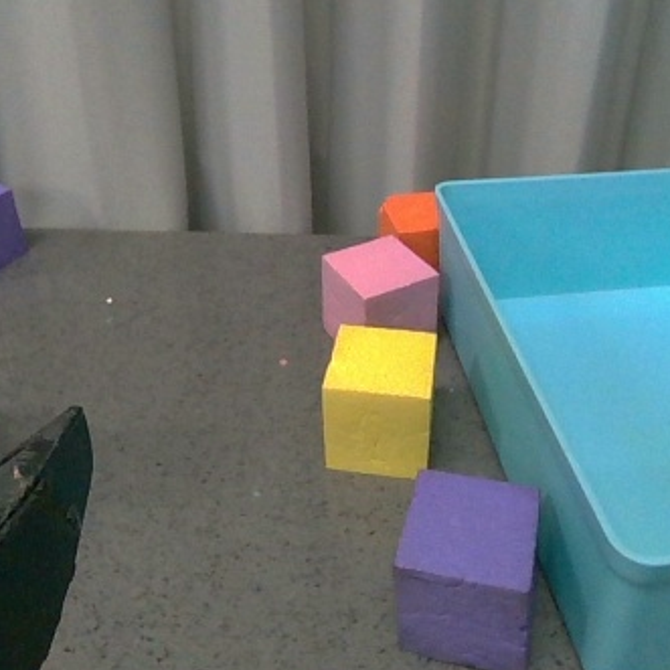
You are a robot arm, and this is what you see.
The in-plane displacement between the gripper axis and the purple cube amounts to 4.5 centimeters right and 21.7 centimeters down.
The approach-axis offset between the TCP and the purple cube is 15.1 centimeters.
